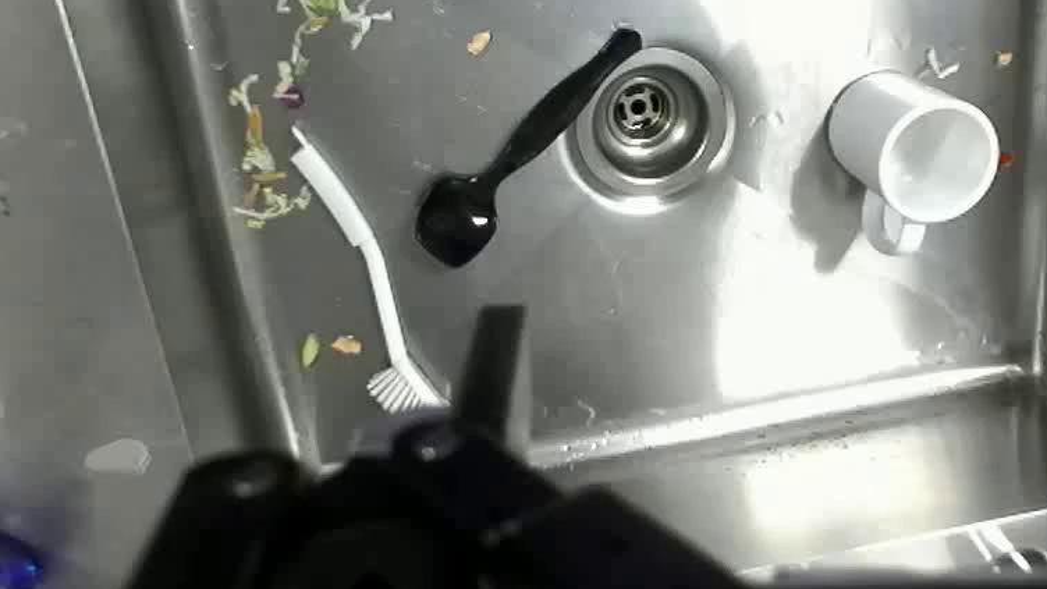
Query: Quick check: how far is the white brush at pixel (398, 386) from the black spoon at pixel (454, 223) in centimeters?
Result: 14.7
Query: Quick check: how far is the drain at pixel (652, 132) from the black handle at pixel (553, 112) in centimeters?
Result: 8.0
Query: Can you estimate how wide the white cup actually is in centimeters?
Result: 9.4
Query: I'm about to grab the drain at pixel (652, 132). How wide is it in centimeters?
Result: 11.9
Query: The drain at pixel (652, 132) is how far from the camera in centimeters?
Result: 76.4
